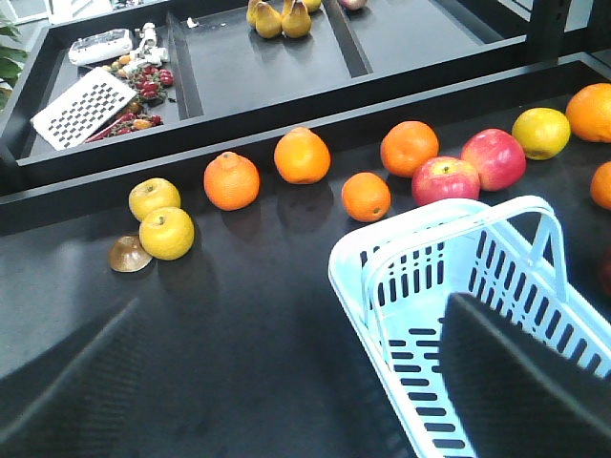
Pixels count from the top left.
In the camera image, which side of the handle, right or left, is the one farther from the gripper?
right
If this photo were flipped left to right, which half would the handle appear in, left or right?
left
